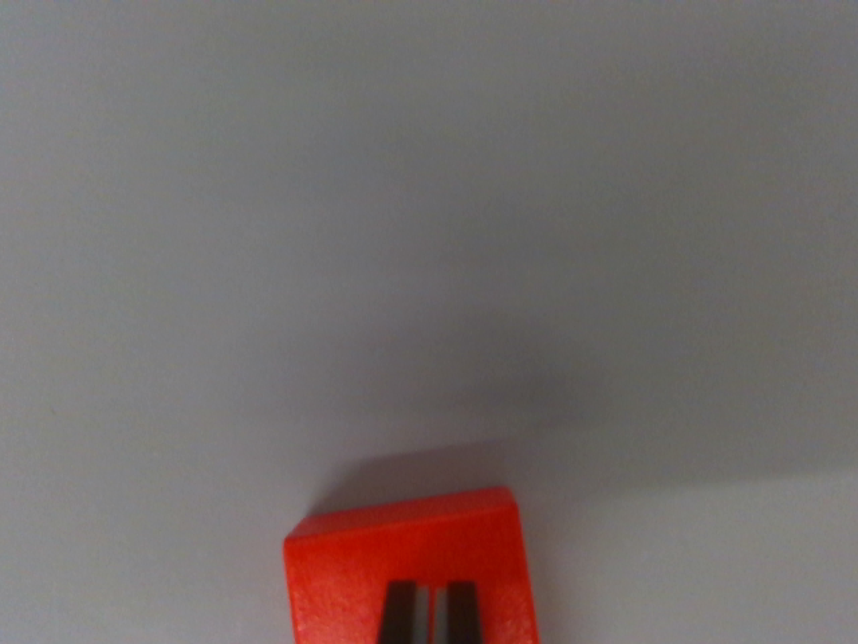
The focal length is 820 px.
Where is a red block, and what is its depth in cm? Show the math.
Pixel: (436, 542)
Edge pixels: (290, 596), (525, 564)
Span in the image = √((525 - 290)² + (596 - 564)²) = 237 px
True span ≈ 4.4 cm
Depth = focal length · true span / span in the image = 820 · 4.4 / 237 = 15.2 cm
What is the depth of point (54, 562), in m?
0.173
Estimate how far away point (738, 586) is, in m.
0.175
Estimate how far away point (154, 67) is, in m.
0.172
